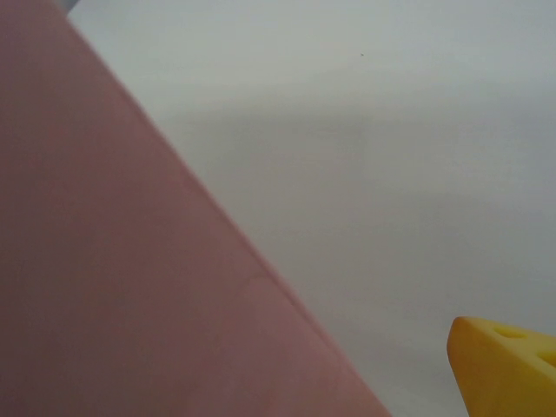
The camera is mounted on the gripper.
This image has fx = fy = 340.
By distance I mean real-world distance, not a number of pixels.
The estimated distance from pixel (296, 238) to pixel (274, 94) is 14.9 centimeters.
In camera coordinates, pixel (454, 294) has a depth of 18.4 centimeters.
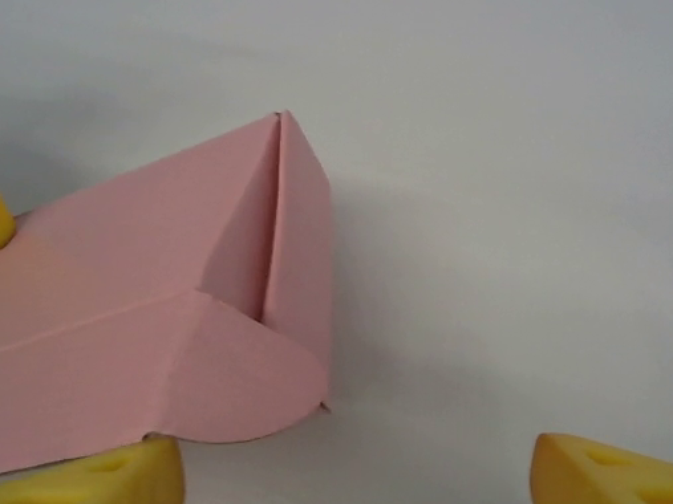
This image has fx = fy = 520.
The estimated distance from pixel (495, 344) to pixel (473, 321) is 1.4 centimeters.
In camera coordinates, pixel (124, 448) has a depth of 8.6 centimeters.
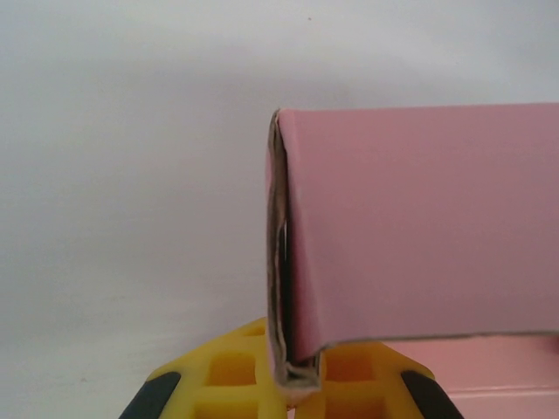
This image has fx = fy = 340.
The estimated distance from pixel (369, 69) to pixel (155, 230) is 23.4 centimeters.
In camera coordinates, pixel (366, 58) has a depth of 30.9 centimeters.
